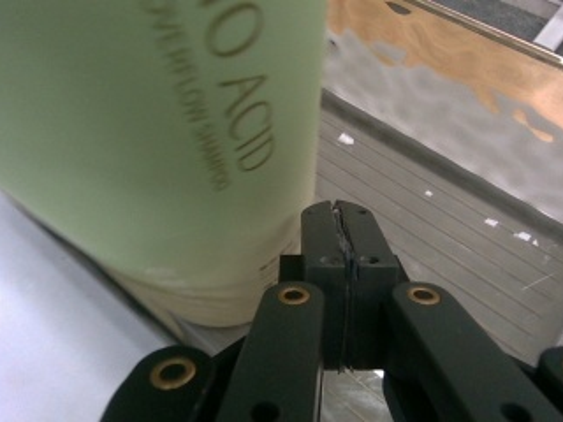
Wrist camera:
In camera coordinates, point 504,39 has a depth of 136 millimeters.
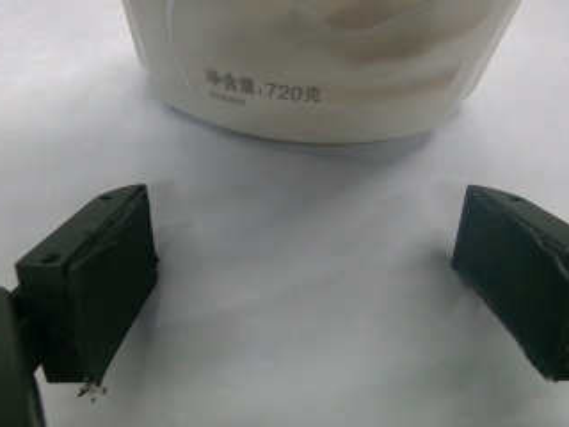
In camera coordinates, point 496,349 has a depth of 95 millimeters.
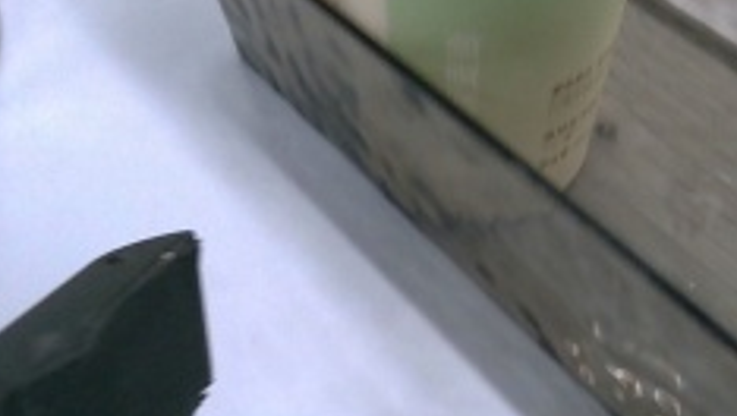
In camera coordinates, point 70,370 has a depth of 67 millimeters.
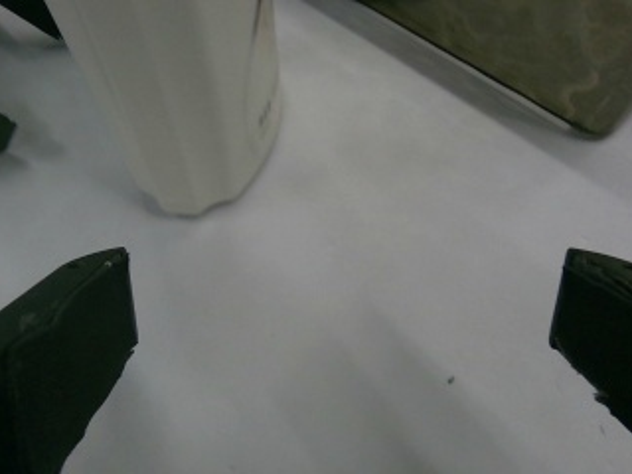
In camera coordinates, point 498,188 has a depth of 173 millimeters.
